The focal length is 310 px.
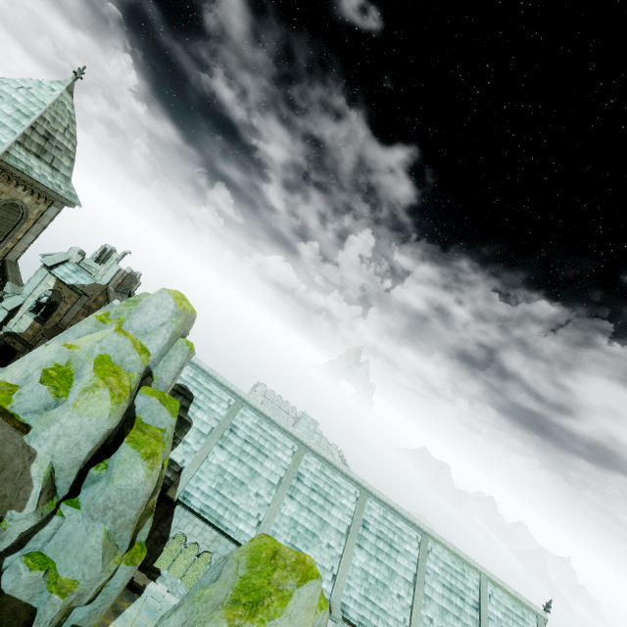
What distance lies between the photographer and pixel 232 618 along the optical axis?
9.37 meters

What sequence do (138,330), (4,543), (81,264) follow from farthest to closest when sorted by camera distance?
(81,264)
(138,330)
(4,543)

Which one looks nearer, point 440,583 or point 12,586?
point 12,586

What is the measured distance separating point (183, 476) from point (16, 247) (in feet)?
54.9

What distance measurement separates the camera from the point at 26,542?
9688 millimetres

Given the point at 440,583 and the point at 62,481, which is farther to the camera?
the point at 440,583

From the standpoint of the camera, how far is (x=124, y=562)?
11383 millimetres

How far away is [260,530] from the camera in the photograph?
1966cm

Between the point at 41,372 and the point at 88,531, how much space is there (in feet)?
17.7

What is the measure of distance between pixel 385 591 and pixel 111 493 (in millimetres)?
20453

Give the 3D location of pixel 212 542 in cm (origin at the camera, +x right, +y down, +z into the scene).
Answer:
(-615, 1386, 1900)

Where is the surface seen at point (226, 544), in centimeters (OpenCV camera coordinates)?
(-527, 1403, 1906)

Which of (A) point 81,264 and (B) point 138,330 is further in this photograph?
(A) point 81,264

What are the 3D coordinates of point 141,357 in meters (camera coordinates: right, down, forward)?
(-6.73, 1.71, 12.27)

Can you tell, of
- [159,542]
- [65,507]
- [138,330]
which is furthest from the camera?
[159,542]

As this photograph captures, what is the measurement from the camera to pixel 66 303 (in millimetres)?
27391

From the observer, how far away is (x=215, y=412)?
22.8m

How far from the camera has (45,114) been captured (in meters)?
16.1

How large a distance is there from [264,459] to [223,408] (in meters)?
4.73

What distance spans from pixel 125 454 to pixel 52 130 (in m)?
17.4

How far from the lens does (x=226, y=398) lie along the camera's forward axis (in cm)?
2375

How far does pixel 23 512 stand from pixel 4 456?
5.68 ft

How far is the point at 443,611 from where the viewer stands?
72.7 ft
